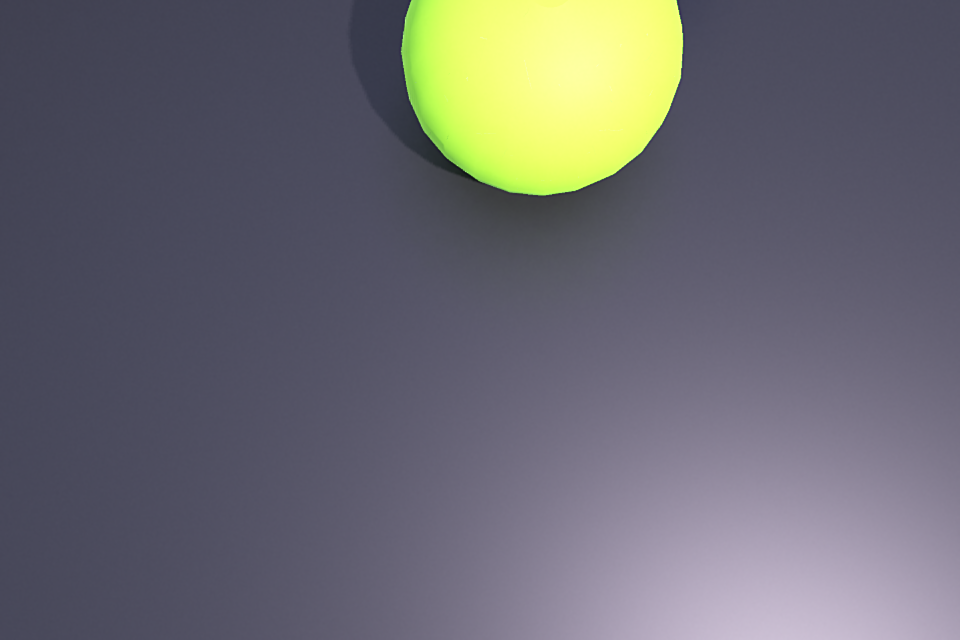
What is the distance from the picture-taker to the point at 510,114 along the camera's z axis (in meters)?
0.230

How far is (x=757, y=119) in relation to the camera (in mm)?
296

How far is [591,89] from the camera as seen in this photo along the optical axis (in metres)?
0.226

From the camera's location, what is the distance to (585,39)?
222 mm

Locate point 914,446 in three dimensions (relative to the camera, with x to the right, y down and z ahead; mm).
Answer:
(138, 40, 277)

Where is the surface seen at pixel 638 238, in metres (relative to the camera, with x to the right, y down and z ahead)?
(0.052, -0.027, 0.289)

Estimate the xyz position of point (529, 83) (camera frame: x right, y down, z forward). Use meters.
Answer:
(0.013, -0.061, 0.225)

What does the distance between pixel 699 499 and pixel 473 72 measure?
0.484 ft

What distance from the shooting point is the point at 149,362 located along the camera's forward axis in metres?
0.283

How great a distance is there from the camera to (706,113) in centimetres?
29.7

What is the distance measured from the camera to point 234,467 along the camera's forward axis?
27.8cm

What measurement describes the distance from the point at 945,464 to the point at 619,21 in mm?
173

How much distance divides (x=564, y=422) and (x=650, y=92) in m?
0.105

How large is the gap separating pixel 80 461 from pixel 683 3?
0.252 metres

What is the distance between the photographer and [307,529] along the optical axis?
274 mm

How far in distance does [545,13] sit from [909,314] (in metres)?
0.157

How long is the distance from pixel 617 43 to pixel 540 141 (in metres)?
0.031

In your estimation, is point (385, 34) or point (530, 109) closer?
point (530, 109)

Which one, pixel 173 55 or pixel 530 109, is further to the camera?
pixel 173 55

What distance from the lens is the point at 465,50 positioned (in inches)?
8.95

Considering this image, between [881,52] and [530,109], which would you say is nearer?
[530,109]
